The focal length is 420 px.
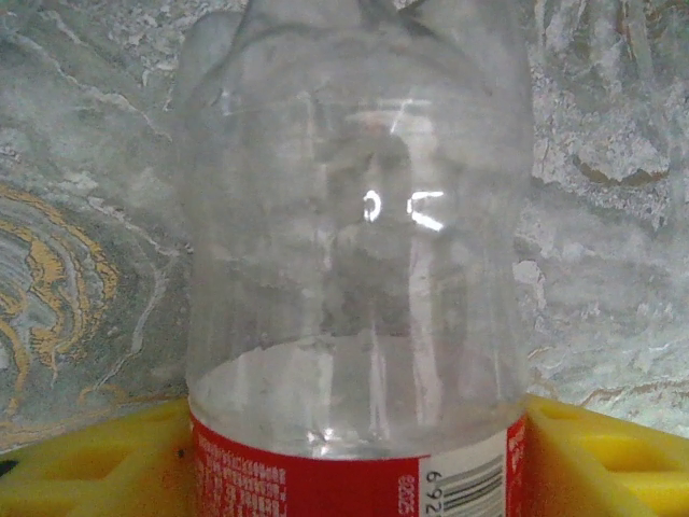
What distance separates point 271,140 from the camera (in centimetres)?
9.8

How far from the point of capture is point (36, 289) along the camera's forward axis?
0.309 feet

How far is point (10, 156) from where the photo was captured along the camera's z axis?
0.091 metres

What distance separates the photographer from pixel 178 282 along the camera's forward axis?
4.02 inches

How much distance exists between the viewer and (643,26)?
0.135m

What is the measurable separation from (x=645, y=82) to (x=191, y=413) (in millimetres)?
164

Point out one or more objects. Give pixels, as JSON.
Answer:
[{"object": "clear red-labelled bottle", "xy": [355, 269]}]

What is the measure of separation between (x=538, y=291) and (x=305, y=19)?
0.102 meters

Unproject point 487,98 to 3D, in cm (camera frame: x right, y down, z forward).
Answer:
(3.9, -4.6, 12.0)

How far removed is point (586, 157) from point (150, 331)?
136 mm

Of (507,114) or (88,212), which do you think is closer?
(88,212)

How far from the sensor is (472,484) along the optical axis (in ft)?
0.202

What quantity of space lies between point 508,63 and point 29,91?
4.83 inches

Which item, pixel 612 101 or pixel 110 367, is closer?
pixel 110 367

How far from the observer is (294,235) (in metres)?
0.094

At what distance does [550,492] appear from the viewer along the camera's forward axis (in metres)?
0.068

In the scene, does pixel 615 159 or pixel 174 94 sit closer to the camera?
pixel 174 94

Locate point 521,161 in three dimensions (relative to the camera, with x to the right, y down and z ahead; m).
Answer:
(0.051, -0.029, 0.126)
